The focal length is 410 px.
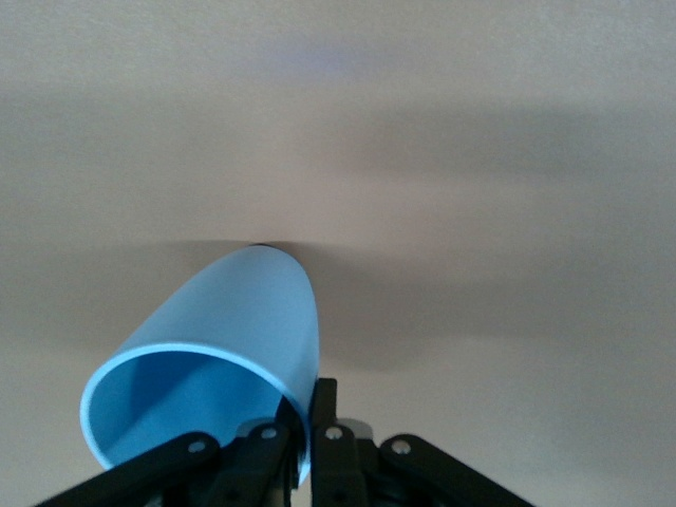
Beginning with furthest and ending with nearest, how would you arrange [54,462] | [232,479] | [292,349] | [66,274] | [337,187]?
[54,462]
[66,274]
[337,187]
[292,349]
[232,479]

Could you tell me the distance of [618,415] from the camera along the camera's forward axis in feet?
0.914

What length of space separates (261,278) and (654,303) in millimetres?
230

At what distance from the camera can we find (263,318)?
14.8 centimetres

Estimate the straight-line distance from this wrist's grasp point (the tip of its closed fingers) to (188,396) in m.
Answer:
0.063

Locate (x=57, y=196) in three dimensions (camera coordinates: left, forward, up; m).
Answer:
(0.149, 0.213, 0.031)

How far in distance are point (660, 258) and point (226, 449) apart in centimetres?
24.6

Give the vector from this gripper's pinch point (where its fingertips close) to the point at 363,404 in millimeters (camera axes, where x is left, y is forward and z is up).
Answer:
(-26, 110, -40)

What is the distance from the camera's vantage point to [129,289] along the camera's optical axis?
237 mm

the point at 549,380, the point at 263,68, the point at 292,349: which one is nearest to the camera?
the point at 292,349

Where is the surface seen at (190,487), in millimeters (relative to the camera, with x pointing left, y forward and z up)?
(39, 104, -60)

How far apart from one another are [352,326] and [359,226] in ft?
0.213

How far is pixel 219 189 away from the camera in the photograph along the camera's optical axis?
0.693ft

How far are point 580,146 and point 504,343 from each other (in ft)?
0.400

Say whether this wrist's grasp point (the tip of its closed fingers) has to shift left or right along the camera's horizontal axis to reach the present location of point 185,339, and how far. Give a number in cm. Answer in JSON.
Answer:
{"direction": "left", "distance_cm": 3.6}

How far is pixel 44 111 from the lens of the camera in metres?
0.195

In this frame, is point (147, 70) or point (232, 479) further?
point (147, 70)

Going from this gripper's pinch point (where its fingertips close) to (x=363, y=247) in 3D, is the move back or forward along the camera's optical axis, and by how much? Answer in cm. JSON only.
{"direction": "forward", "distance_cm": 6.1}

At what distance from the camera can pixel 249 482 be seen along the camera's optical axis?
0.296 feet

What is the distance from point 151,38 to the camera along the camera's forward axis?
0.182m

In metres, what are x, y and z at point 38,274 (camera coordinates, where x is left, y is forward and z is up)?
(0.173, 0.232, -0.011)

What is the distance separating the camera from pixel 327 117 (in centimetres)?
19.6

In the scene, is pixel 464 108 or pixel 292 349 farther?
pixel 464 108

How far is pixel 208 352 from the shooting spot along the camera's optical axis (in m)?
0.123

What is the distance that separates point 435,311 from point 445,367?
43 millimetres

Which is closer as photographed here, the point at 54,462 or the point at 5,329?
the point at 5,329

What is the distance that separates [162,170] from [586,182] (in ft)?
0.716
